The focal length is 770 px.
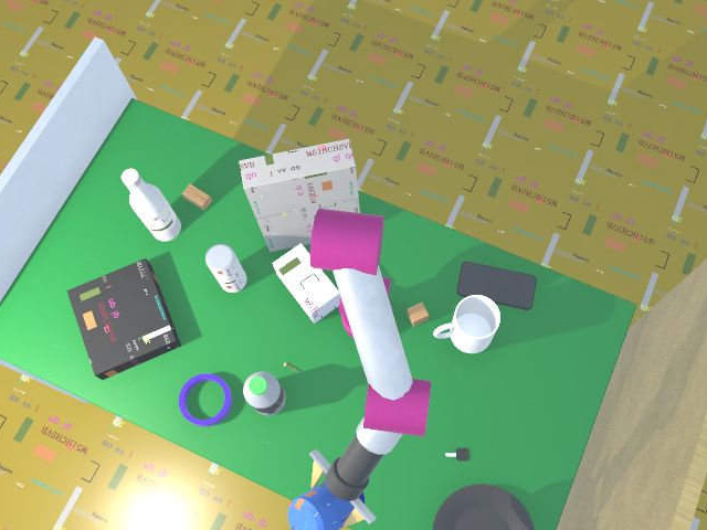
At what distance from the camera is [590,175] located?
2232 mm

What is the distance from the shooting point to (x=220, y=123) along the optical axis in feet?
7.70

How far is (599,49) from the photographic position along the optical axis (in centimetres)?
237.6

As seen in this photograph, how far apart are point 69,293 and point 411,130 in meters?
1.19

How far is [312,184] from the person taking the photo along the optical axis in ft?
4.26

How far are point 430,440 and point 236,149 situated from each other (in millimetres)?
713

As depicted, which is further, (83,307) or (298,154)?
(83,307)

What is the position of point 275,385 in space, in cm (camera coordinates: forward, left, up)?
(134.6, 13.5, -21.1)

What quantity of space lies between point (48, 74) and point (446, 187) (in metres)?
1.29

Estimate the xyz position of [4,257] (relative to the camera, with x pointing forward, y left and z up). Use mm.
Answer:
(1483, 662, 14)

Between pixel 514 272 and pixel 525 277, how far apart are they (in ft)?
0.08

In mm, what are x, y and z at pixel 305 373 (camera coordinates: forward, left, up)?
(1449, 90, -204)

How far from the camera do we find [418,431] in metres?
0.99

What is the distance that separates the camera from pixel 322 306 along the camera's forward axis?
4.666 feet

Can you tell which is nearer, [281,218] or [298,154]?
[298,154]

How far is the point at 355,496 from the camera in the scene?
1.08 meters

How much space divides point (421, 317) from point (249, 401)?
0.35 metres

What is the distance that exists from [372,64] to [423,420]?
5.366 feet

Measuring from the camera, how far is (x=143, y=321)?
4.769 ft

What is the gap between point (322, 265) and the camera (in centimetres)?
93.1
